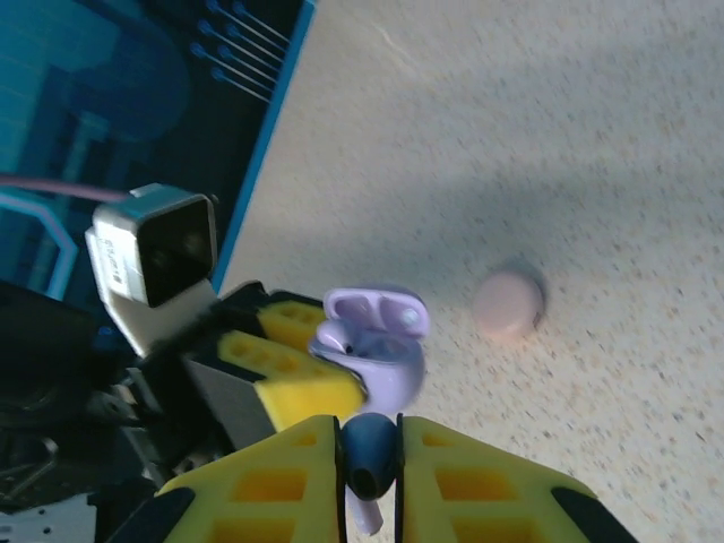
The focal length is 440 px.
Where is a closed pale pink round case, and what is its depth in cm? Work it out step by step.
Location: (509, 302)
Edges: (474, 305), (543, 305)
Size in the image = 543 - 474 = 69 px
Physical size ~ 4.5 cm
Distance = focal length * physical size / size in the image = 440 * 4.5 / 69 = 28.7 cm
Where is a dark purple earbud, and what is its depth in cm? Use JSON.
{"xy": [369, 453], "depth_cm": 8.1}
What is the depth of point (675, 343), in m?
0.23
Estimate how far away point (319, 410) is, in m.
0.17
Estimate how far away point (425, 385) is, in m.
0.35
